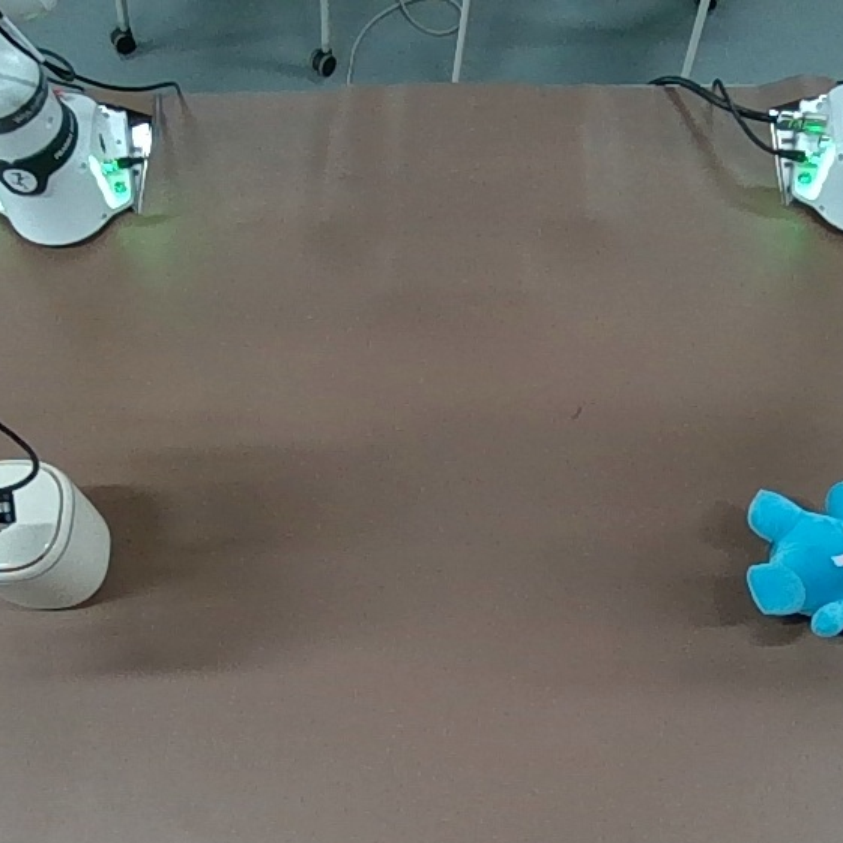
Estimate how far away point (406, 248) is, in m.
1.273
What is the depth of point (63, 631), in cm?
111.3
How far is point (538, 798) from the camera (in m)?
1.037
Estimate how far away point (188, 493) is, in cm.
116.9
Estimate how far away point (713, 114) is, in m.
1.349
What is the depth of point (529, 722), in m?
1.061
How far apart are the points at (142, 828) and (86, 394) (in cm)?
52.9
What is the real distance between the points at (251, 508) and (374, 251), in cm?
37.8
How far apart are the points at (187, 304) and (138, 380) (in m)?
0.120
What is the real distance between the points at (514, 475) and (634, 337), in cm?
24.0
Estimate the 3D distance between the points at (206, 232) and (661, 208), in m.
0.598
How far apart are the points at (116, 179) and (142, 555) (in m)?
0.518
